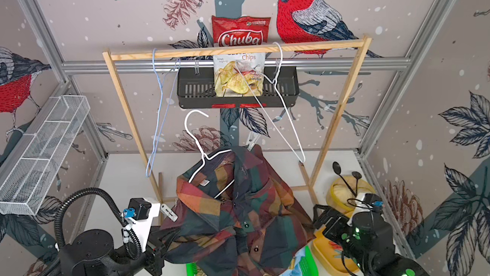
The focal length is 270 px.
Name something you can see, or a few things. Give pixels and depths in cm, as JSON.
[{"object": "white wire mesh basket", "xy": [31, 167], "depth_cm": 76.3}, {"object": "wooden clothes rack", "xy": [152, 174], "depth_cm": 94.3}]
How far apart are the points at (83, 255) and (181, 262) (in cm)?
24.8
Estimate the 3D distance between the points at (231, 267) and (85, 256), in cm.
42.6
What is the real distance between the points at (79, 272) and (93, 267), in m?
0.019
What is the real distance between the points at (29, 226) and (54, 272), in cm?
48.7
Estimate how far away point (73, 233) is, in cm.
104.0
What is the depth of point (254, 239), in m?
0.780
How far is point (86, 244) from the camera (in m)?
0.402
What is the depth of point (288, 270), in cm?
81.0
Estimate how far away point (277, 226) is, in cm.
73.9
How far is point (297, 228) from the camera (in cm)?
78.5
